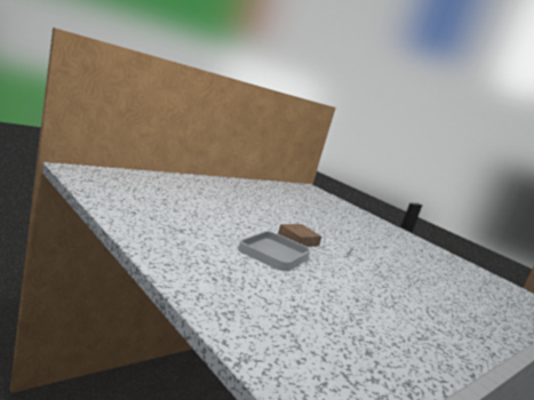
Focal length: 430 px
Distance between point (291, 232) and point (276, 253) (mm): 117
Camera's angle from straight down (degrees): 76
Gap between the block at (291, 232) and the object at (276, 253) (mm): 27
